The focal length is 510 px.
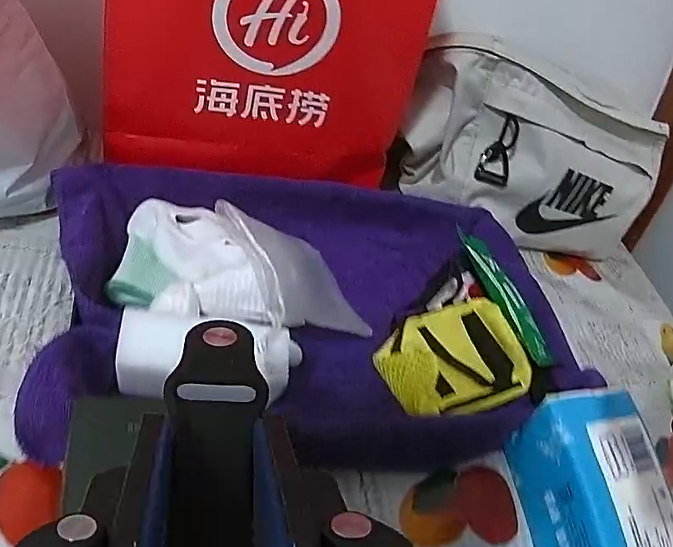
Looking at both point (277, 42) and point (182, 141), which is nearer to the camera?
point (277, 42)

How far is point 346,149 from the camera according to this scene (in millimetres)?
395

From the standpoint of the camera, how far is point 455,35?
1.313 feet

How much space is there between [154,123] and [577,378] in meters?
0.36

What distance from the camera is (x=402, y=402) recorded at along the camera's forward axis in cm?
29.6

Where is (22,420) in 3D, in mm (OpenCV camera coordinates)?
(-138, 67, 190)

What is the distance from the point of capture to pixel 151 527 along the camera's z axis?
0.246 feet

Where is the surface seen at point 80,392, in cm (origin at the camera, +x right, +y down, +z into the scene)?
(-10.9, 5.2, 19.6)

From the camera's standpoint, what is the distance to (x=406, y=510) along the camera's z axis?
0.847 ft

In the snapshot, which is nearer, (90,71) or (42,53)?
(42,53)

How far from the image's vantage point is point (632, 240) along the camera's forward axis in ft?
2.39

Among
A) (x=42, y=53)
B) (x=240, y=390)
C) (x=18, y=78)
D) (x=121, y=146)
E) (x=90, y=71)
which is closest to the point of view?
(x=240, y=390)

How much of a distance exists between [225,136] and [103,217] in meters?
0.11

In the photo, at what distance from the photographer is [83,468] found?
0.523 ft

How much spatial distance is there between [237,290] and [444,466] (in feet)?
0.52

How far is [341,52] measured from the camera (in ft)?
1.11

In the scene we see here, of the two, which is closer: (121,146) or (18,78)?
(18,78)

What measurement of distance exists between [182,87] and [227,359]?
258mm

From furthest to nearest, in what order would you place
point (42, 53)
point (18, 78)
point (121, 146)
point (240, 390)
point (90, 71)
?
point (90, 71) > point (121, 146) > point (42, 53) > point (18, 78) > point (240, 390)

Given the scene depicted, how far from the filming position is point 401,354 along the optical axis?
30.5cm

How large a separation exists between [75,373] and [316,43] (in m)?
0.26

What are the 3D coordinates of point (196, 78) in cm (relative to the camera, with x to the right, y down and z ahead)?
(-9.2, -13.7, 32.8)

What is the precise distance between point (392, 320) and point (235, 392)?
236 millimetres
